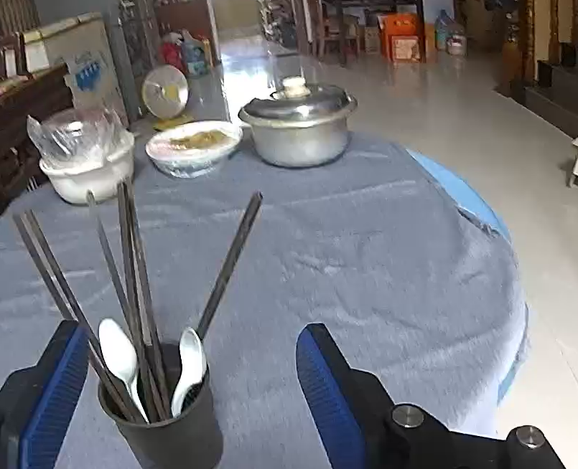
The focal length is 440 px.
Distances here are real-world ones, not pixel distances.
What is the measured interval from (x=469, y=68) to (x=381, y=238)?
3.863 meters

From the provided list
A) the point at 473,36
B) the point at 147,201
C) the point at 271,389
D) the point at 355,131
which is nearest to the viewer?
the point at 271,389

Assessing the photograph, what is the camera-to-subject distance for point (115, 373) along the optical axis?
11.23 inches

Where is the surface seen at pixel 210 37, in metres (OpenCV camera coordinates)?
(-0.794, -2.178, 4.480)

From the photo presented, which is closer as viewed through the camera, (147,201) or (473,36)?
(147,201)

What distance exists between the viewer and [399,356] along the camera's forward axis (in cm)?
41.3

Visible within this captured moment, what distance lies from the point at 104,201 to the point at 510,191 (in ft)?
5.790

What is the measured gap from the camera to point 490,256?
1.717 feet

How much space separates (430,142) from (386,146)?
1.673 metres

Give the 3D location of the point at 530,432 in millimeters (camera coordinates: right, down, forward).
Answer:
(55, 42, 79)

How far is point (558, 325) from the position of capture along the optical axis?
1.173 m

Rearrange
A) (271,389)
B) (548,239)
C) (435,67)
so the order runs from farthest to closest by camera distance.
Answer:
(435,67) → (548,239) → (271,389)

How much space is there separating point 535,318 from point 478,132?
60.46 inches

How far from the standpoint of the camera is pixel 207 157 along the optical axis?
0.788m

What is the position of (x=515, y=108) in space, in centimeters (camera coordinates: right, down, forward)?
(167.0, -84.5, 277.4)

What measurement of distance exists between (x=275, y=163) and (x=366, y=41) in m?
4.121

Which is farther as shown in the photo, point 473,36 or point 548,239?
point 473,36

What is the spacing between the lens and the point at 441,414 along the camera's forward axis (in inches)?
13.90

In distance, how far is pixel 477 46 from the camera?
424.1cm

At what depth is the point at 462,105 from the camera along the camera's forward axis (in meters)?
2.840

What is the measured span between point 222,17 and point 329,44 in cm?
130.8

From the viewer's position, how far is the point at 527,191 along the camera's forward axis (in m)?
1.836

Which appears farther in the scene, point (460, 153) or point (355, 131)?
point (460, 153)
